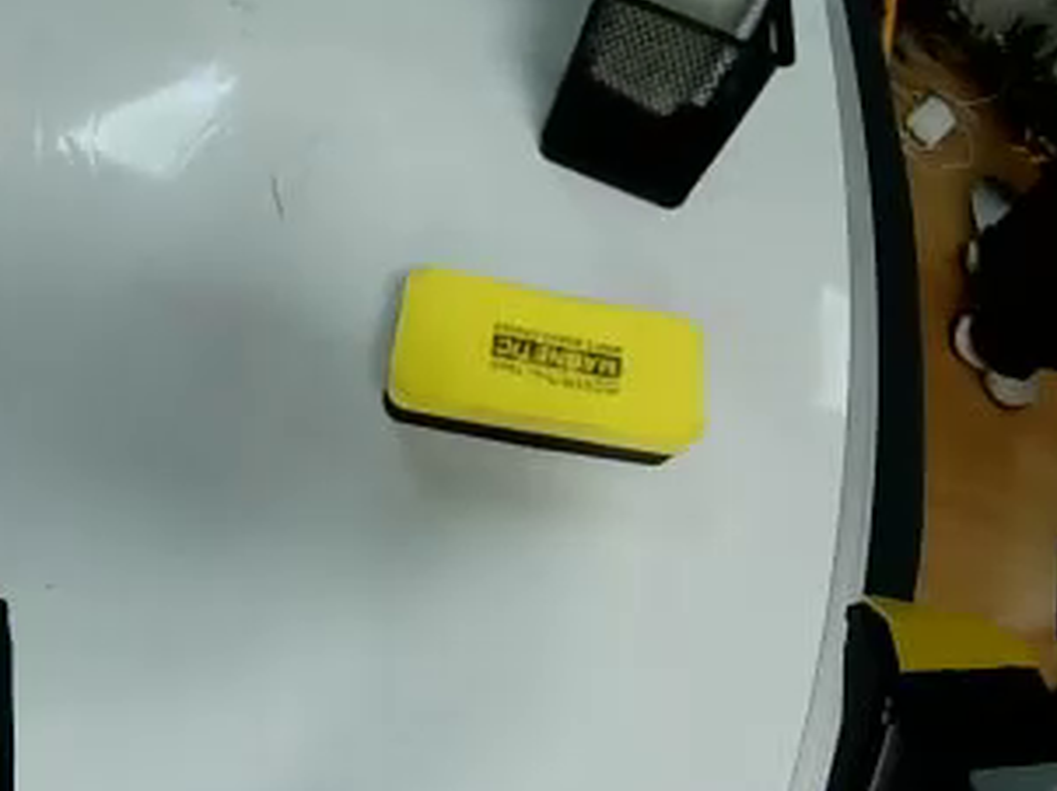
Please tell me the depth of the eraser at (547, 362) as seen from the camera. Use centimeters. I'd estimate 24.3 cm.
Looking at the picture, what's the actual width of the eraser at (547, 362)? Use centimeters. It's about 5.1 cm across.
